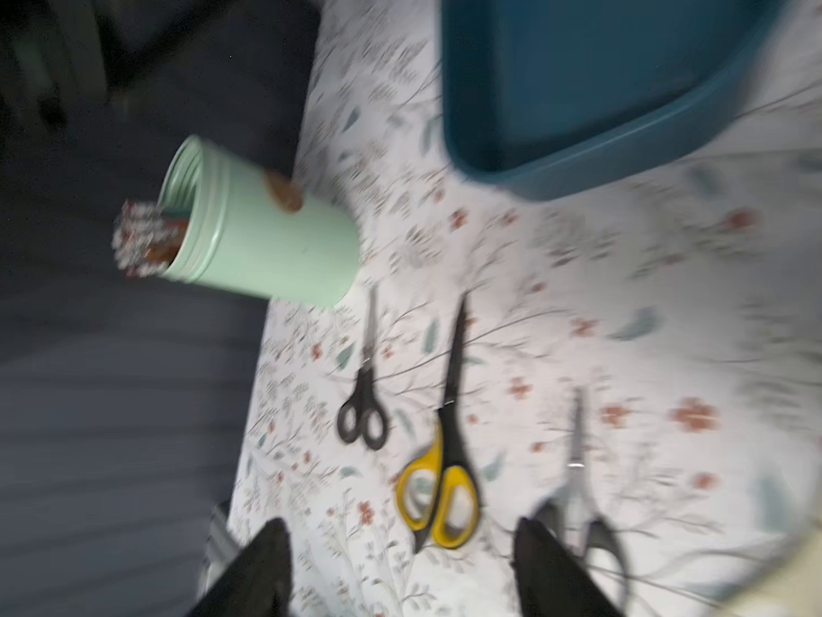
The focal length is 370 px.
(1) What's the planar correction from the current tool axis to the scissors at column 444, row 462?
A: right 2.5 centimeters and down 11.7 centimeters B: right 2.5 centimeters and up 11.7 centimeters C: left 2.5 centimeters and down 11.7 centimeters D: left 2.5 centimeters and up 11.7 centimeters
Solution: A: right 2.5 centimeters and down 11.7 centimeters
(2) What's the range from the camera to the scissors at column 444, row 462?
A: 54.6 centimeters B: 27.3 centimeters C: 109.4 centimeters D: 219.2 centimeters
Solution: B: 27.3 centimeters
